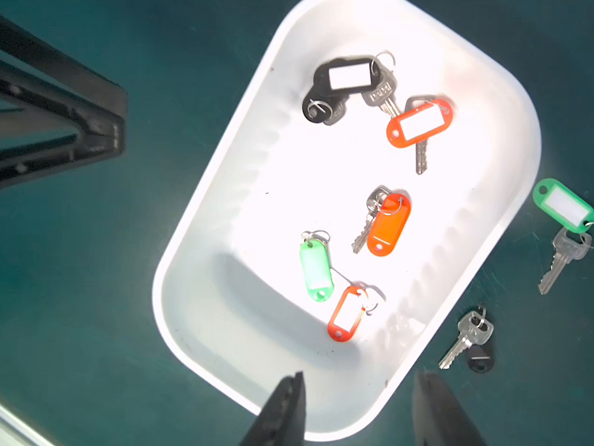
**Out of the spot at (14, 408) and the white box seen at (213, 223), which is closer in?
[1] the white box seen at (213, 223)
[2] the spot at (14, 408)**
1

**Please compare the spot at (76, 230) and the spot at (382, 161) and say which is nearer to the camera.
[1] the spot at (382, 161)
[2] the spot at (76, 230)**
1

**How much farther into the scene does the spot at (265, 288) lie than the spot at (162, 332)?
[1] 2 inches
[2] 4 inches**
1

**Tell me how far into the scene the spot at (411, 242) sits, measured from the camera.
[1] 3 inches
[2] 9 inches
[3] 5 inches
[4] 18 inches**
2

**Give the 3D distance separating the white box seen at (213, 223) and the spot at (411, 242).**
6 inches

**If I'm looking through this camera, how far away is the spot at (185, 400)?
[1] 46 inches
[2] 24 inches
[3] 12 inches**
3

